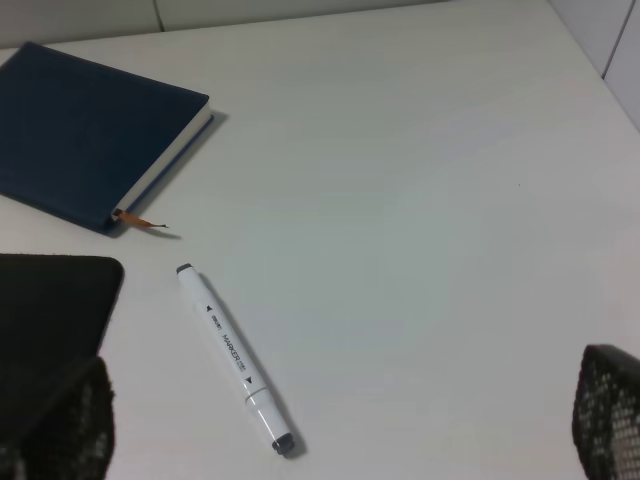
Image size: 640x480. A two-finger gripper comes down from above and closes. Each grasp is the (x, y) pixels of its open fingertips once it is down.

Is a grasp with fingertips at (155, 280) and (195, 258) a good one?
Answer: No

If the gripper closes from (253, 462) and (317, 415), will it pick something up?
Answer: No

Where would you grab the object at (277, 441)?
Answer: [[207, 366], [257, 340]]

